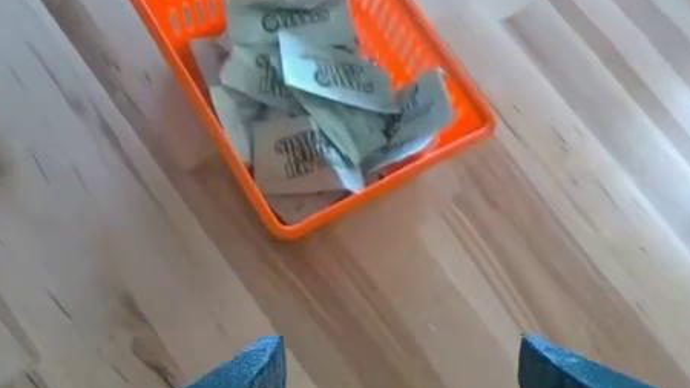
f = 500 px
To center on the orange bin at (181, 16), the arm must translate left.
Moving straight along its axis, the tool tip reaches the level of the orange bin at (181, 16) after 7 in.
